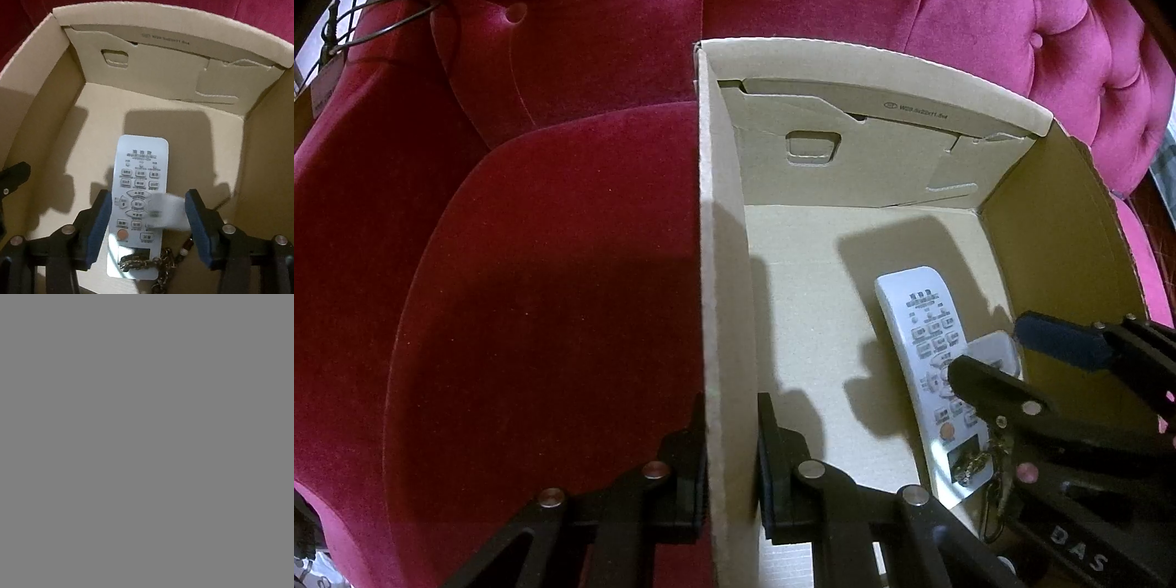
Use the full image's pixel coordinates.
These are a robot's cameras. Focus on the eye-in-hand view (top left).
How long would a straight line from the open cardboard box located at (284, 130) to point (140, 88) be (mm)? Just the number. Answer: 157
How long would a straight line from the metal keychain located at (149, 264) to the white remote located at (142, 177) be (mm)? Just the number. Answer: 79
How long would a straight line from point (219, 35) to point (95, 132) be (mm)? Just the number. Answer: 158
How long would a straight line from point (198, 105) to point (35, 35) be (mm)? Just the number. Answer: 184
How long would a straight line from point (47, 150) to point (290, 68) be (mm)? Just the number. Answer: 248
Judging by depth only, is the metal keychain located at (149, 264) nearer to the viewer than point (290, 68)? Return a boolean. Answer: False
